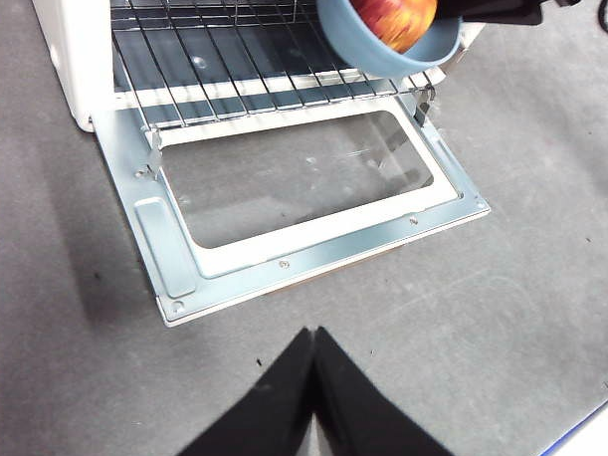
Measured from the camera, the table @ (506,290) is 42.3 centimeters away.
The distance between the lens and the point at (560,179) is 53.5 centimeters.
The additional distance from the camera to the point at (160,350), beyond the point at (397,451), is 23.9 centimeters.
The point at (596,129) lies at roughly 61.6 centimeters from the camera.
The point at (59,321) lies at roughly 29.5 centimeters from the camera.
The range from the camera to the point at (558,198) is 51.7 centimeters.
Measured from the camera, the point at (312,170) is 42.3 centimeters away.
